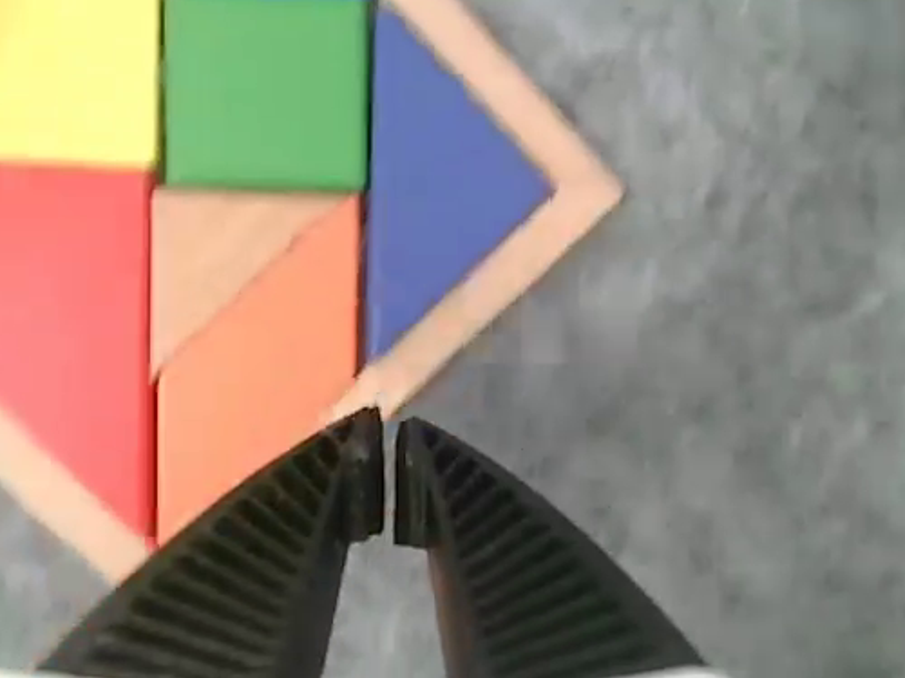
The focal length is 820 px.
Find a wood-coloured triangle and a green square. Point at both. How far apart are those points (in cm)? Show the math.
Wood-coloured triangle: pixel (219, 243), depth ≈ 14.9 cm
Green square: pixel (265, 84), depth ≈ 14.8 cm
Offset across the image ≈ 3.0 cm
Depth offset = 14.9 − 14.8 = 0.1 cm
Distance = √(offset across the image² + depth offset²) = √(3.0² + 0.1²) = 3.0 cm
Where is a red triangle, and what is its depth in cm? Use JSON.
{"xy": [0, 295], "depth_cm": 14.6}
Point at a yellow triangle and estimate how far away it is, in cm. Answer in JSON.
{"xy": [26, 42], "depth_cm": 14.8}
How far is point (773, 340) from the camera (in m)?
0.174
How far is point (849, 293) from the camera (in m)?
0.175
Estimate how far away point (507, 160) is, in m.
0.158
